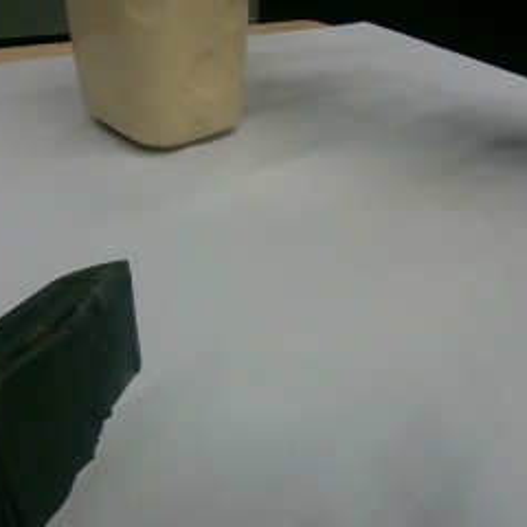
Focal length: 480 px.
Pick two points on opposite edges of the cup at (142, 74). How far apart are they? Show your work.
Physical size ≈ 9.9 cm
Edge pixels: (77, 74), (242, 74)
Apparent size = 242 − 77 = 165 px
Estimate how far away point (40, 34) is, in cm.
154.3
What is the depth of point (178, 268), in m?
0.216
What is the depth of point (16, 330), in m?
0.062
